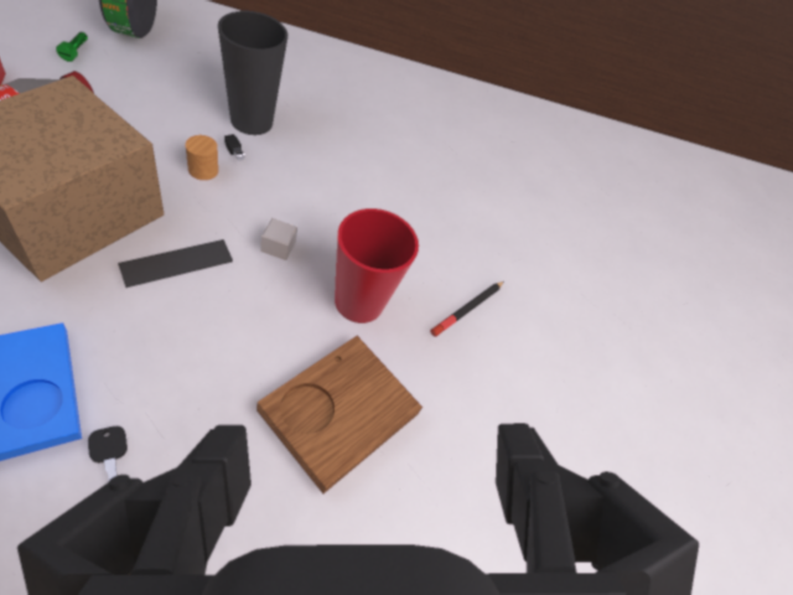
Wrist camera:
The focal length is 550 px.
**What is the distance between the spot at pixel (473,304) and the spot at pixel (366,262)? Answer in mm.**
113

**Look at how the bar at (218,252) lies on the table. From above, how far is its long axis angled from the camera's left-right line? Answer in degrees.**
28

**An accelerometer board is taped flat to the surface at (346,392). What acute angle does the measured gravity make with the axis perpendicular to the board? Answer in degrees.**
0

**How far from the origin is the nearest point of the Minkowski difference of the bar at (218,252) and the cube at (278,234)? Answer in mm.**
27

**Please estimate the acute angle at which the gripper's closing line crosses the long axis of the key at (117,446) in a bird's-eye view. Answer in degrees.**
69

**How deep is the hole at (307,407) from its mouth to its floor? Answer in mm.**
7

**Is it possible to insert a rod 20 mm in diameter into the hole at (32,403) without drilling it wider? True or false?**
true

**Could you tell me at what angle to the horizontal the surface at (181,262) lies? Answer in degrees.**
0

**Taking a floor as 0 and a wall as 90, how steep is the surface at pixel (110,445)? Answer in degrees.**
0

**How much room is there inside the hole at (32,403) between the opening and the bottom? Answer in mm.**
6

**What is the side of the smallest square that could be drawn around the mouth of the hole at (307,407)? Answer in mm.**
41

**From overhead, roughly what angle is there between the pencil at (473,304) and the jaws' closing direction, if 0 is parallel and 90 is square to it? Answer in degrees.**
43

